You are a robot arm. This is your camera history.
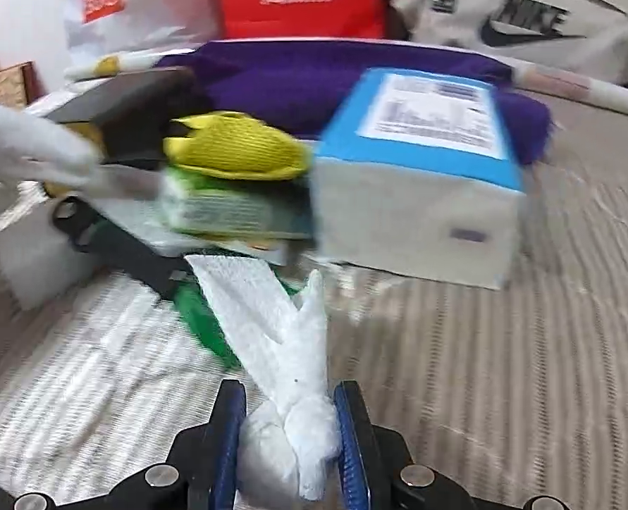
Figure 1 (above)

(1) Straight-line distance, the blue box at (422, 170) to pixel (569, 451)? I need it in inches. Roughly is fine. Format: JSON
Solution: {"result_in": 5}
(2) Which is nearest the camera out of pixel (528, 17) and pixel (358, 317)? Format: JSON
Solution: {"result": "pixel (358, 317)"}
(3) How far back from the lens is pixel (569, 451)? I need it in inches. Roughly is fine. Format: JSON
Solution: {"result_in": 5}
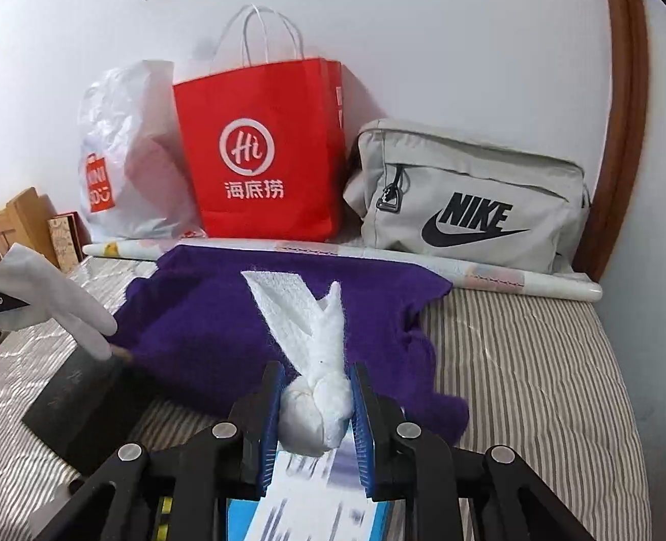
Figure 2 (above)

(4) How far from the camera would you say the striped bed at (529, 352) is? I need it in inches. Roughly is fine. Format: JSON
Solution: {"result_in": 11}
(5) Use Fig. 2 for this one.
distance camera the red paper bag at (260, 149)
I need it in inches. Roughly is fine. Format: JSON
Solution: {"result_in": 16}
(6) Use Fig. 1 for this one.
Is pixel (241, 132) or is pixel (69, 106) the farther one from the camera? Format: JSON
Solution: {"result": "pixel (69, 106)"}
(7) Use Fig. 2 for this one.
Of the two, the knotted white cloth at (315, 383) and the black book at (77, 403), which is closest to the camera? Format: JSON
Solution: {"result": "knotted white cloth"}
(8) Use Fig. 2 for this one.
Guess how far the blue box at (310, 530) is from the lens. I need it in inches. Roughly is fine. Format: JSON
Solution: {"result_in": 5}
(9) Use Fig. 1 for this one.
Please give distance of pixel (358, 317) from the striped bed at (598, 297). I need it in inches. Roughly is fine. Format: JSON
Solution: {"result_in": 5}
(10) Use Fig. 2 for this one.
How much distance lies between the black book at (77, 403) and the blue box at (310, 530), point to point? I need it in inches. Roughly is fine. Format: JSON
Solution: {"result_in": 8}
